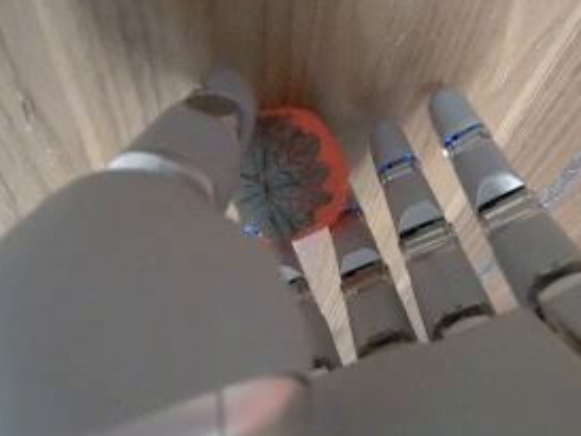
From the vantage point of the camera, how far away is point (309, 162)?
14.6cm

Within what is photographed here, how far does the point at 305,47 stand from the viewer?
14.8cm

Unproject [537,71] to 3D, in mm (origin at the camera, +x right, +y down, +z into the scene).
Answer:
(103, -56, 190)

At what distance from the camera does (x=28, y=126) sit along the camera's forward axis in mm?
144

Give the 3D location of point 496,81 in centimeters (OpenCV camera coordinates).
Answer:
(8.4, -5.1, 18.7)

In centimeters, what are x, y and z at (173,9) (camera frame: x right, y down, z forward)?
(-2.9, -4.9, 12.7)

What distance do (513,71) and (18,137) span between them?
17.7 cm

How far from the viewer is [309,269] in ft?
0.91

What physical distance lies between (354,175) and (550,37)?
92 millimetres

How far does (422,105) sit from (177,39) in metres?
0.10

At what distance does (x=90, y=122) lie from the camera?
0.15m

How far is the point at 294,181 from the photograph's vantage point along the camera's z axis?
0.15m

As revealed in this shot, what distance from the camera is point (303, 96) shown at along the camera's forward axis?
0.16 m

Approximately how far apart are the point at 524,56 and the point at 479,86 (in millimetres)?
19

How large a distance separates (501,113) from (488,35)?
5.1 centimetres

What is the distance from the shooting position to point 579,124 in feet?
0.77

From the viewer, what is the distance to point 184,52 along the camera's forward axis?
0.452 ft

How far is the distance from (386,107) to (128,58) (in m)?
0.09
